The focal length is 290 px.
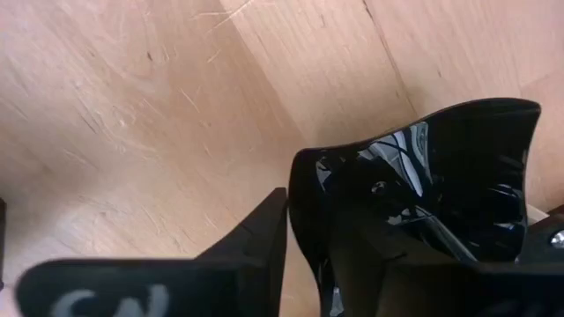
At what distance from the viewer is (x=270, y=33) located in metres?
0.107

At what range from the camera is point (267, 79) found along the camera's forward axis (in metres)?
0.114

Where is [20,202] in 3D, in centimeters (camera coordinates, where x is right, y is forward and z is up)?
(-11.1, 12.1, -1.9)

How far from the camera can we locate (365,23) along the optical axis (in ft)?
0.360

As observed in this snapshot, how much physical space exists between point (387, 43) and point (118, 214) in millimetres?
137

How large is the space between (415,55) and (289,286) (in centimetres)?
13.1

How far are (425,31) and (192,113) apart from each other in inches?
3.89

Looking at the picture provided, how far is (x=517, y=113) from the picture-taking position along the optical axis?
8.6 cm

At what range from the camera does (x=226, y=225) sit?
0.139 metres

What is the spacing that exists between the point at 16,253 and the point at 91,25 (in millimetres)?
110

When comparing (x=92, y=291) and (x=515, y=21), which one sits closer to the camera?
(x=92, y=291)

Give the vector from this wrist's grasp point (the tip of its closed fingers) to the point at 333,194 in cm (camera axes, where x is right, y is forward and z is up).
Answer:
(0.7, -1.5, 0.7)

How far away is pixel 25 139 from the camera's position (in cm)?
11.1

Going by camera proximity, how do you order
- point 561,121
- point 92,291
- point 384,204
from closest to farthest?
point 92,291 < point 384,204 < point 561,121

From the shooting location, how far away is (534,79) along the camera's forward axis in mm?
128

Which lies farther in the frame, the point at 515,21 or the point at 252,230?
the point at 515,21

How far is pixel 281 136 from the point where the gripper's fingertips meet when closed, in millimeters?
33

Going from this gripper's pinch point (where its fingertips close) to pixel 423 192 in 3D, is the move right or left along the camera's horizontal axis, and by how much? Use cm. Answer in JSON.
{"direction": "right", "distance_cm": 3.7}

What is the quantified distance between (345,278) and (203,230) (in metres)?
0.077

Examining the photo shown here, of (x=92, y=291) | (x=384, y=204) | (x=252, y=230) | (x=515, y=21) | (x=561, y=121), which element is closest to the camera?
(x=92, y=291)

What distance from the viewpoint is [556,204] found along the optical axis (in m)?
0.160

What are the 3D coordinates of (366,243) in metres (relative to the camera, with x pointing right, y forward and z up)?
(0.021, 0.069, -0.021)

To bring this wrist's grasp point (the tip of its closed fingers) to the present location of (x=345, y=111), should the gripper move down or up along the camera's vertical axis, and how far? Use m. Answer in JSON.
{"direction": "up", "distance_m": 0.039}

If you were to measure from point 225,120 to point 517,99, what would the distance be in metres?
0.100

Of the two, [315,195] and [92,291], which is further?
[315,195]

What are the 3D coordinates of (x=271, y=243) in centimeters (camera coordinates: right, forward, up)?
(-0.2, 6.5, -1.9)

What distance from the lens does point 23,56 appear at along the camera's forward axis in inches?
3.94
